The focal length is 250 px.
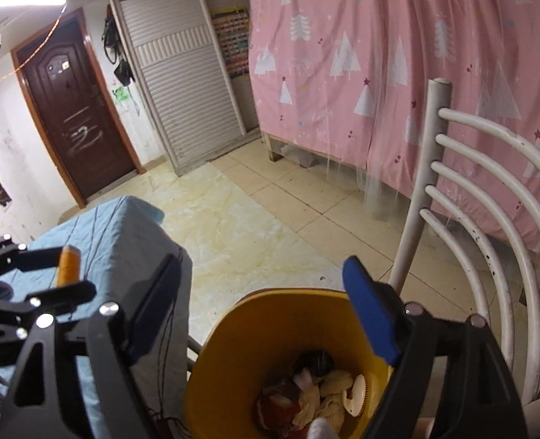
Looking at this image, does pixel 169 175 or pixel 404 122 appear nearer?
pixel 404 122

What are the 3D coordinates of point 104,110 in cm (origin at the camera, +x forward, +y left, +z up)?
(200.0, 174.6, 111.4)

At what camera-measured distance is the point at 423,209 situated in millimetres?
296

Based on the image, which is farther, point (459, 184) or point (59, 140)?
point (59, 140)

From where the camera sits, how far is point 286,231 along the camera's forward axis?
131.9cm

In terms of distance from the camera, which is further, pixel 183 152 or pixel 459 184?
pixel 183 152

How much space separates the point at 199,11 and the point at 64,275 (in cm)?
226.5

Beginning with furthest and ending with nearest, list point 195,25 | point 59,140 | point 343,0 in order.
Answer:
point 59,140
point 195,25
point 343,0

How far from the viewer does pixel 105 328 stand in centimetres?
6.0

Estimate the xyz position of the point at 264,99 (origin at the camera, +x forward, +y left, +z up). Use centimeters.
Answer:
(153.4, 3.3, 80.5)

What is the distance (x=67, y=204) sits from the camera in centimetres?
210.9

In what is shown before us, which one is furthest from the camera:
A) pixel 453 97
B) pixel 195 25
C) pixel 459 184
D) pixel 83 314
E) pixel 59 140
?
pixel 59 140

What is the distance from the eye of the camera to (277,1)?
102.8cm

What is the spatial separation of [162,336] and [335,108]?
1196mm

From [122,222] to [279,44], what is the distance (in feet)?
4.574

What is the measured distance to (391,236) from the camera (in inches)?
43.46

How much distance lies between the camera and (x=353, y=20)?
2.599 ft

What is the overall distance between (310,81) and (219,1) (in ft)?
4.568

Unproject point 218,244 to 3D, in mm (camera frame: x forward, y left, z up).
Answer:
(1354, 283, -140)

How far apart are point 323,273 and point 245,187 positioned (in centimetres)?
91.3

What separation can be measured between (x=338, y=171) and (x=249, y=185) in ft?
2.172

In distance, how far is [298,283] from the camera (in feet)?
3.458

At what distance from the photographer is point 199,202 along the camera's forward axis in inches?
68.11
